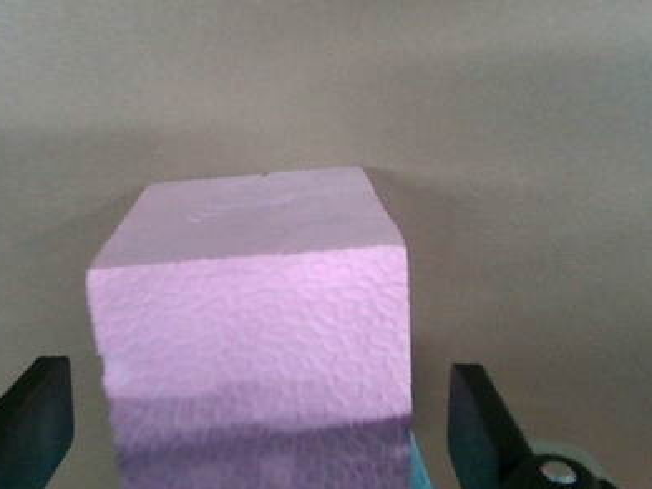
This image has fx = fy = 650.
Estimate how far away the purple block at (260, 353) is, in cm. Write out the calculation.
True span: about 5.6 cm
Opposite edges: (104, 367), (408, 340)
Apparent span = sqrt((408 - 104)^2 + (367 - 340)^2) = 305 px
Depth = focal length * true span / apparent span = 650 * 5.6 / 305 = 11.9 cm
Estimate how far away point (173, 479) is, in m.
0.122
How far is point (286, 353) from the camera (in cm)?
11.7
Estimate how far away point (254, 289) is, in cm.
11.5
